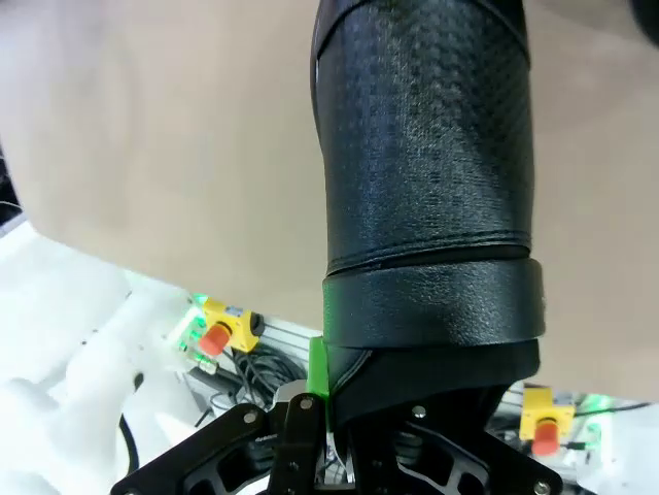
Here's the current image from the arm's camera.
What distance is the spot at 506,424 from the camera at? Use a full sentence. Answer: The camera is separated from the spot at 506,424 by 50.5 cm.
Tell me the distance from the camera to the spot at 564,176. Use a full sentence. Answer: From the lens, the spot at 564,176 is about 18.6 cm away.
Tell me by how much the spot at 284,133 is farther from the camera than the spot at 392,395. Use a full sentence. Answer: With the spot at 392,395 set to zero depth, the spot at 284,133 sits at 15.5 cm.
How far is the spot at 550,405 located from the spot at 556,125? Use a full sentence. Answer: The spot at 556,125 lies at a distance from the spot at 550,405 of about 38.4 cm.
